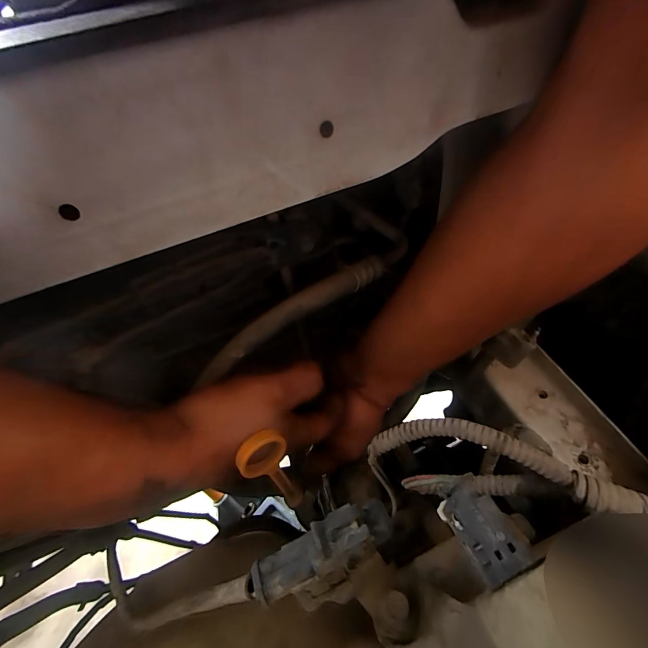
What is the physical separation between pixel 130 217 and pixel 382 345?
0.629ft

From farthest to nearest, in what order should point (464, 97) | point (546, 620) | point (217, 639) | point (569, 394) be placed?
point (569, 394) → point (217, 639) → point (464, 97) → point (546, 620)

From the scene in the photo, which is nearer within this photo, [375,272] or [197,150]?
[197,150]

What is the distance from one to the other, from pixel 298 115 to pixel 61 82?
87 mm

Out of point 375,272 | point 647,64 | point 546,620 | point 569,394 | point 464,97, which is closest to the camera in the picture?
point 546,620

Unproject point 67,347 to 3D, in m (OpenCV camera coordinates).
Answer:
(-0.188, 0.017, 0.243)

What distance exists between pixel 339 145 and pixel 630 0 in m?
0.12

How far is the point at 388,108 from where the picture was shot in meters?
0.16

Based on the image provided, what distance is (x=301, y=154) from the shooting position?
0.16m

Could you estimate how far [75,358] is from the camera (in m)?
0.25

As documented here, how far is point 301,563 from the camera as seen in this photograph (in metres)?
0.12

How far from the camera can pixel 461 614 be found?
0.12 metres

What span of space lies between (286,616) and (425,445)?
33.9 centimetres

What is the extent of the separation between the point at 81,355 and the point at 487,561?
285 millimetres

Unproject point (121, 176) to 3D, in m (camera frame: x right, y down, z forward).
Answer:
(-0.084, -0.061, 0.137)

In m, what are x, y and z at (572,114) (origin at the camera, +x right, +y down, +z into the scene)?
(0.110, -0.093, 0.147)

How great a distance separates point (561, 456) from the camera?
325 mm

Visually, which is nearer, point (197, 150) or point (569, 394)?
point (197, 150)

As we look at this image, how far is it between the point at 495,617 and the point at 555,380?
33.2 cm

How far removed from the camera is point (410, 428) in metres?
0.13

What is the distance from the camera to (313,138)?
158 millimetres

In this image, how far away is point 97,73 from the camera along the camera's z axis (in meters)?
0.12

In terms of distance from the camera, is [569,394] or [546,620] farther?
[569,394]
